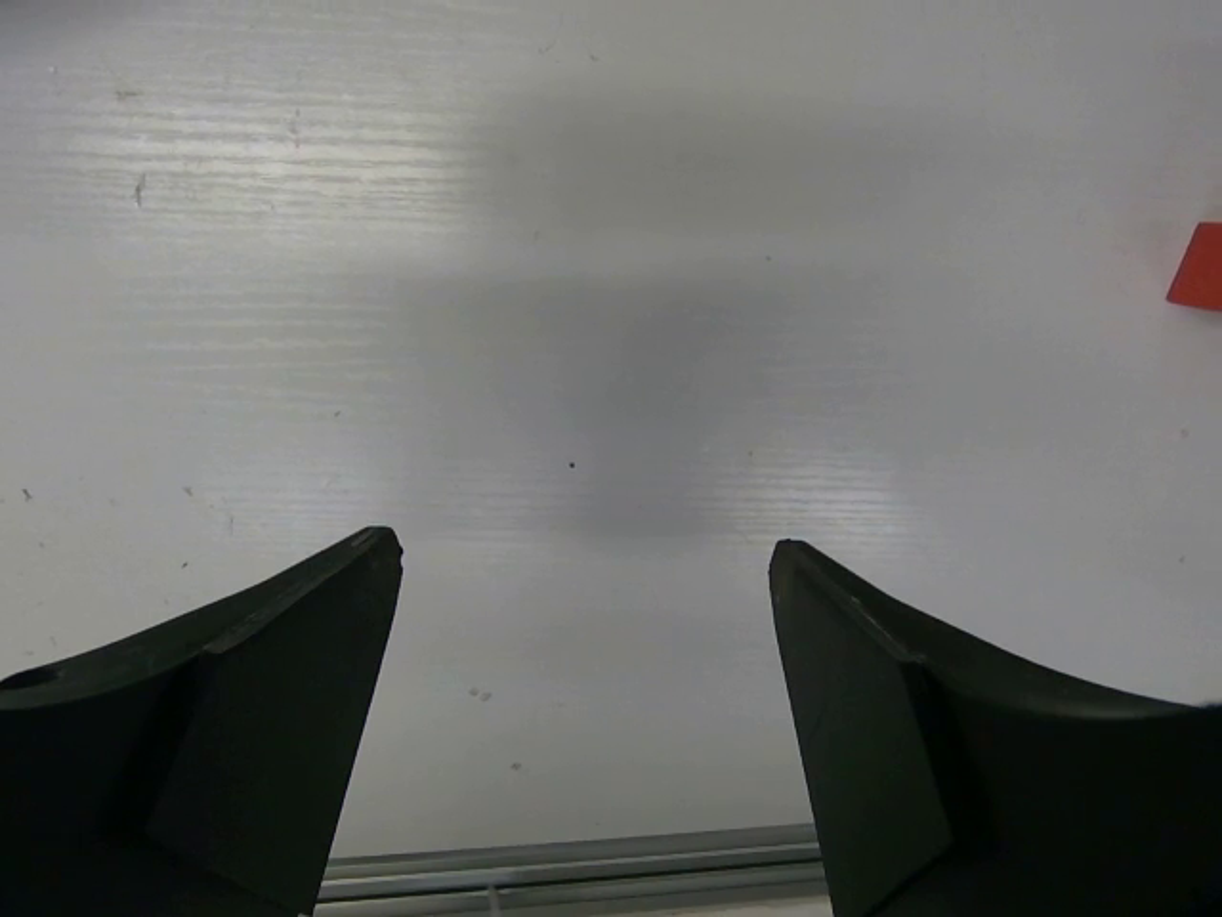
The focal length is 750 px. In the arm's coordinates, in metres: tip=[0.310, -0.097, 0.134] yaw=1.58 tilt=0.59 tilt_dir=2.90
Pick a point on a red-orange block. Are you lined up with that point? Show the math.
Red-orange block: pixel (1198, 281)
Going straight down, the gripper lands at: (541, 406)
Error right in the image ≈ 0.241 m
Error up in the image ≈ 0.042 m
Image right, in the arm's axes = (cos(yaw), sin(yaw)) = (cos(1.58), sin(1.58)) = (-0.009, 1.000)
Image up, in the arm's axes = (-sin(yaw), cos(yaw)) = (-1.000, -0.009)
Move = error right × image right + error up × image up = 0.241 × (-0.009, 1.000) + 0.042 × (-1.000, -0.009) = (-0.044, 0.241) m
Goal = tip + move = (0.310, -0.097) + (-0.044, 0.241) = (0.266, 0.144) m
Distance to move = √((-0.044)² + 0.241²) = 0.245 m
Lined up (within 0.02 m)? 0.245 ≥ 0.02, so no
